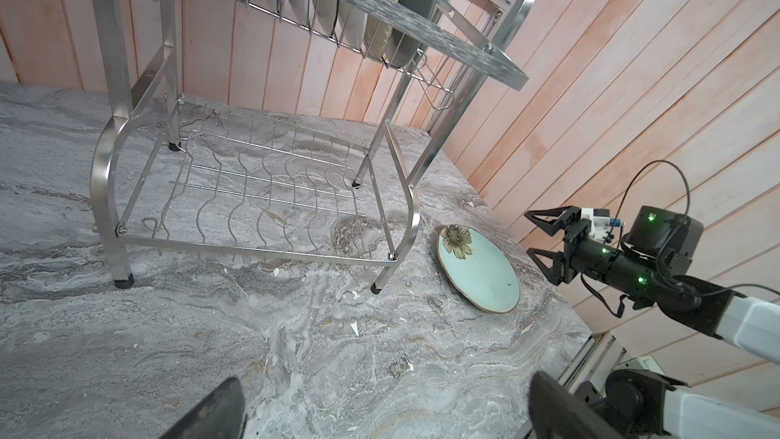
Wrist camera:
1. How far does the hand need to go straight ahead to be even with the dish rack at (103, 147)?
Estimated 185 mm.
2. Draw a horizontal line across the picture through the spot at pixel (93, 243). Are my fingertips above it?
No.
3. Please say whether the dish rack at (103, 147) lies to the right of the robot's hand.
No
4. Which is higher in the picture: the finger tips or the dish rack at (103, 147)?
The dish rack at (103, 147) is higher in the picture.
